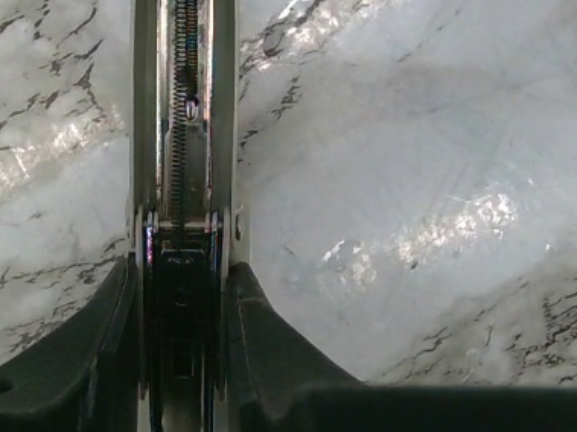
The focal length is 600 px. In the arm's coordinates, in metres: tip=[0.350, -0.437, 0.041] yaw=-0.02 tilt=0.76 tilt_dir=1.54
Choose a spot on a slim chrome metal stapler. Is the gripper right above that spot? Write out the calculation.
Slim chrome metal stapler: pixel (183, 54)
Where the gripper would land: (188, 272)
Gap right in the picture ≈ 0.000 m
Gap up in the picture ≈ 0.051 m
Picture right, in the arm's axes = (cos(yaw), sin(yaw)) = (cos(-0.02), sin(-0.02)) = (1.000, -0.020)
Picture up, in the arm's axes = (-sin(yaw), cos(yaw)) = (0.020, 1.000)
Move = gap right × picture right + gap up × picture up = 0.000 × (1.000, -0.020) + 0.051 × (0.020, 1.000) = (0.001, 0.051) m
New position = tip + move = (0.350, -0.437) + (0.001, 0.051) = (0.351, -0.386) m
Length of the move = √(0.001² + 0.051²) = 0.051 m
Lined up (within 0.02 m)? 0.051 ≥ 0.02, so no
